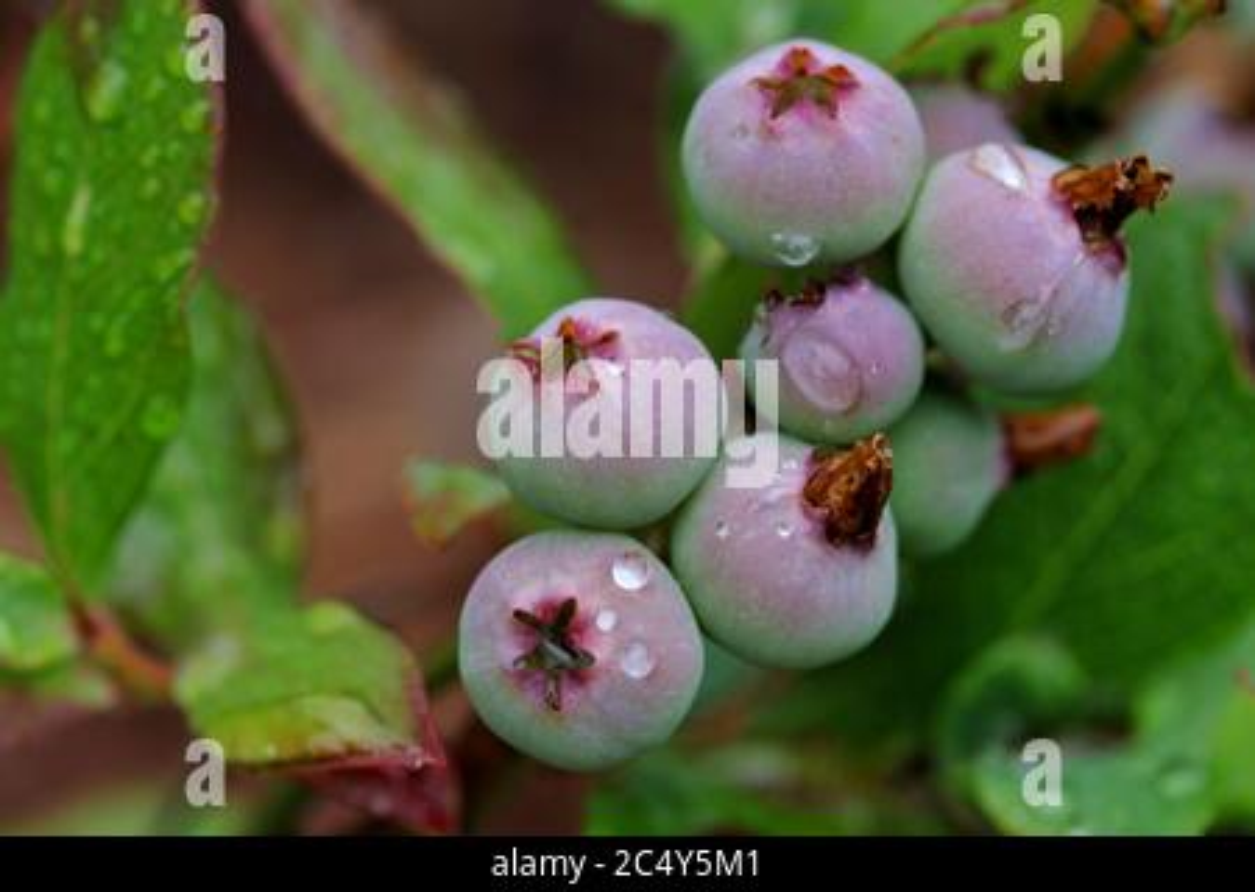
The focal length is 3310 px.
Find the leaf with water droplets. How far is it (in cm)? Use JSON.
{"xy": [218, 494], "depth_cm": 18.0}
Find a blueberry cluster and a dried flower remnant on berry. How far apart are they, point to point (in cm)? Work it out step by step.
Blueberry cluster: pixel (835, 402), depth ~ 13.6 cm
Dried flower remnant on berry: pixel (852, 491), depth ~ 13.0 cm
Gap across the image ~ 0.4 cm
Depth gap = 13.6 - 13.0 = 0.6 cm
Distance = sqrt(gap across the image**2 + depth gap**2) = sqrt(0.4**2 + 0.6**2) = 0.7 cm
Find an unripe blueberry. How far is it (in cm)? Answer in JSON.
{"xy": [1024, 263], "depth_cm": 13.4}
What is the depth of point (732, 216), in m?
0.136
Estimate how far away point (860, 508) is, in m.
0.130
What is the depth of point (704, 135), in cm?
13.6
